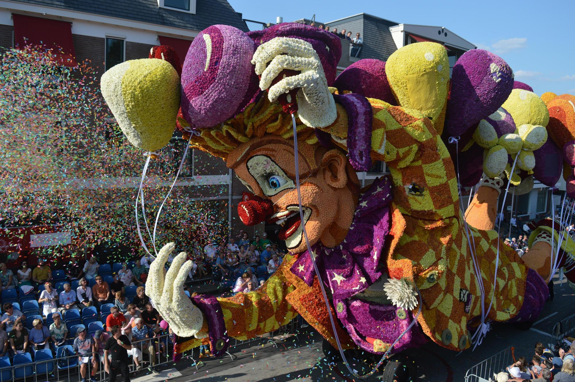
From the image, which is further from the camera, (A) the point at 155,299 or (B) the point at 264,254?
(B) the point at 264,254

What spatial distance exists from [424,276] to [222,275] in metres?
6.25

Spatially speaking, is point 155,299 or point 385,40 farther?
point 385,40

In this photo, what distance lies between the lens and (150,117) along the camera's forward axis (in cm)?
427

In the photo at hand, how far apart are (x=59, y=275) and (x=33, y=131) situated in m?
3.06

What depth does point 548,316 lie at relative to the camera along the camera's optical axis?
9.55 meters

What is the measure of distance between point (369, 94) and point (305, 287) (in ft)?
8.06

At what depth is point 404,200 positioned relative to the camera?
530cm

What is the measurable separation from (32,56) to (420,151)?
8261 millimetres

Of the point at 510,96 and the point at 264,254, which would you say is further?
the point at 264,254

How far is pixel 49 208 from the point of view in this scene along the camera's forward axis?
28.6ft

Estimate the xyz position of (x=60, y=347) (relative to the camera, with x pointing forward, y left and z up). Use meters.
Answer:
(6.66, 3.28, -2.27)

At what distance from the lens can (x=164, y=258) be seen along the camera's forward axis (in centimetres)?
471

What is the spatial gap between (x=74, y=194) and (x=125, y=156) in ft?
4.07

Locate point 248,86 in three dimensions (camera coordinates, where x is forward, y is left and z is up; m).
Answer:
(4.33, 0.37, 0.98)

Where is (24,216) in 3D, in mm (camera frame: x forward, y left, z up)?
(8539, 4891, -478)

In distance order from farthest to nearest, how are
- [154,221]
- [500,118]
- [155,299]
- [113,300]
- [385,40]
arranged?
[385,40]
[154,221]
[113,300]
[500,118]
[155,299]

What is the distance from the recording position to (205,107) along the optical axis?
4.27m

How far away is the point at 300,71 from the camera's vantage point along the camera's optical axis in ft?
13.6

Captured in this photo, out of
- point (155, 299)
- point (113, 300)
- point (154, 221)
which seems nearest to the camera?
point (155, 299)

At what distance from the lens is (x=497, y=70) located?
545 centimetres

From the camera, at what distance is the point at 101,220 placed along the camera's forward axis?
9.17 meters

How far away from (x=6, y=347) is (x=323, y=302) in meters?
4.62
